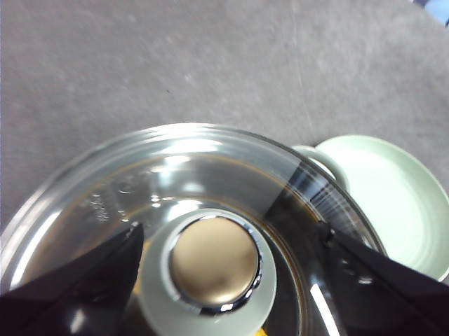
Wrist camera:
<question>What's the lateral misalignment of the lid at pixel (225,195) relative to the jaws (mm)?</question>
<answer>4 left</answer>
<question>How far is the lid at pixel (225,195) from where the picture was taken (mm)? Just the number.</question>
<answer>275</answer>
